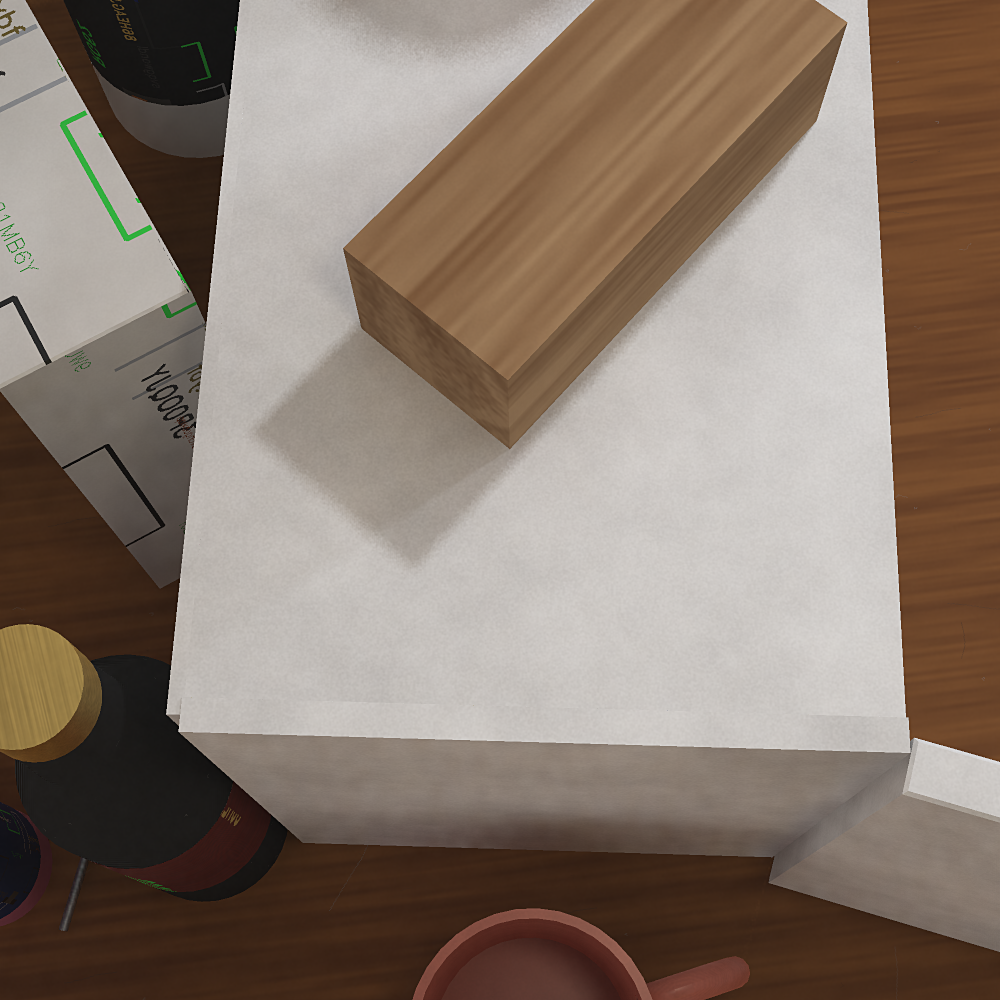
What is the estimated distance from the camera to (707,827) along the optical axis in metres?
0.504

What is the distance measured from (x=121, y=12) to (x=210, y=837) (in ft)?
1.016

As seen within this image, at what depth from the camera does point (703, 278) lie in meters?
0.411

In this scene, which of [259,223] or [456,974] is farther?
[456,974]

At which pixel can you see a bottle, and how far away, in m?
[124,771], 0.414 m

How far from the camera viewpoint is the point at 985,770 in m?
0.367

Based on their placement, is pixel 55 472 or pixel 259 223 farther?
pixel 55 472

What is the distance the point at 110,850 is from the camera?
0.439 metres

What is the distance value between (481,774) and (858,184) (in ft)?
0.617

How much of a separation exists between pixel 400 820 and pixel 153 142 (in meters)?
0.327

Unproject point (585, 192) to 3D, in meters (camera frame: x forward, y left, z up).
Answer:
(0.370, -0.020, 0.073)

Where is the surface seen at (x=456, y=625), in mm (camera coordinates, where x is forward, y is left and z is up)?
(381, 11, -31)

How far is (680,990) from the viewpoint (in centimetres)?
48.0

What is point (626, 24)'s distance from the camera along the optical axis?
0.385m

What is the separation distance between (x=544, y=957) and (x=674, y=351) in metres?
0.259

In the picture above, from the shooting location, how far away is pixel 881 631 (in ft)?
1.243

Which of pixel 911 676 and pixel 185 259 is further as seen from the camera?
pixel 185 259

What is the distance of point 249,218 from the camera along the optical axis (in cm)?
41.9
